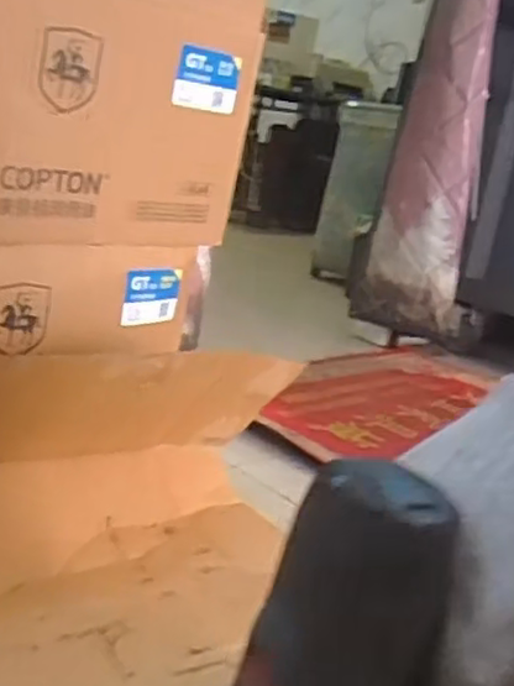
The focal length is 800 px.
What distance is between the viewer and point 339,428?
59.22 inches

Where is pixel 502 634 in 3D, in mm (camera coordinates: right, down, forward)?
(75, 91, 270)

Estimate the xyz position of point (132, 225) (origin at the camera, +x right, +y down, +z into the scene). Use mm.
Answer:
(-180, -170, 1136)

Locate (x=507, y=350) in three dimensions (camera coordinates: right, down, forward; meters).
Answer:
(0.666, 0.016, 2.313)

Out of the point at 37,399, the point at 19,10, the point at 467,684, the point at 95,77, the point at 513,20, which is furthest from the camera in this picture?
the point at 513,20

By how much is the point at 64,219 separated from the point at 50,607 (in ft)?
1.631

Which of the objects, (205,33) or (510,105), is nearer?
(205,33)

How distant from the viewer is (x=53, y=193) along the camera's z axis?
1016 mm

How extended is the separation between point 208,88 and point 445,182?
97.2cm

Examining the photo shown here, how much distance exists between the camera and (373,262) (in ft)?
6.921

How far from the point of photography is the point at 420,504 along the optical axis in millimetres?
258

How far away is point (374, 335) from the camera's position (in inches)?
89.65

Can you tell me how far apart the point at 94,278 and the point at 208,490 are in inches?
12.95

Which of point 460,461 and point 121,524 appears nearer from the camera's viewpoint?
point 460,461

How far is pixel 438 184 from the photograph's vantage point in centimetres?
198.3

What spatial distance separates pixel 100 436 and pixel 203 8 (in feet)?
1.971

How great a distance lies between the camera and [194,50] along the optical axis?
3.596ft

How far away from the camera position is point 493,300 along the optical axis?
7.460 feet

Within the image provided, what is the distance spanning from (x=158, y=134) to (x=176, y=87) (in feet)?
0.224

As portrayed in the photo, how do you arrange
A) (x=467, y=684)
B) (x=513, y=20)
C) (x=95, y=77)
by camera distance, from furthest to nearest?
(x=513, y=20) → (x=95, y=77) → (x=467, y=684)

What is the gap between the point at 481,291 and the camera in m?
2.283

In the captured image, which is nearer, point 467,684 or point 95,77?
point 467,684

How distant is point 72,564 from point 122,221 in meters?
0.482
